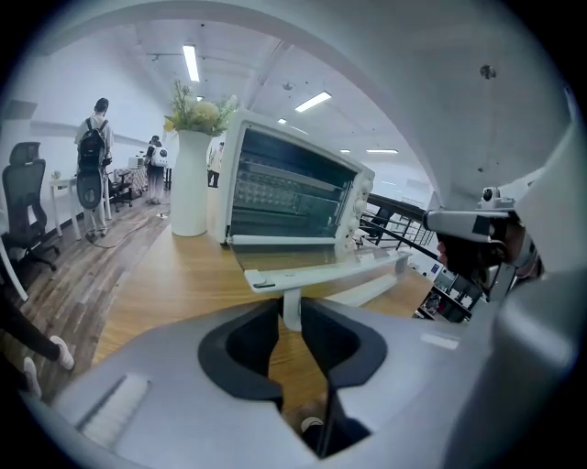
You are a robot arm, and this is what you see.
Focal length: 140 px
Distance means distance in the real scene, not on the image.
### Tell me how far it is between the spot at column 282, row 198 and the spot at column 190, row 288.
27 centimeters.

### what depth is the spot at column 282, row 198 at
34 centimeters.

### Give me the range from the camera to the spot at column 204, row 191.
28 centimeters.

### How far back from the lens is the spot at column 328, row 158?
30 centimeters.

### How far away does the spot at column 221, row 126 sit from the point where this was shot?
22 centimeters.

### am i right that the spot at column 316, row 146 is further from camera than the spot at column 190, row 288
Return a boolean.
True

### From the camera, how far is the spot at column 282, row 224?
38 centimeters.

### dist the spot at column 204, row 191 to the spot at column 221, row 126?
15 centimeters.

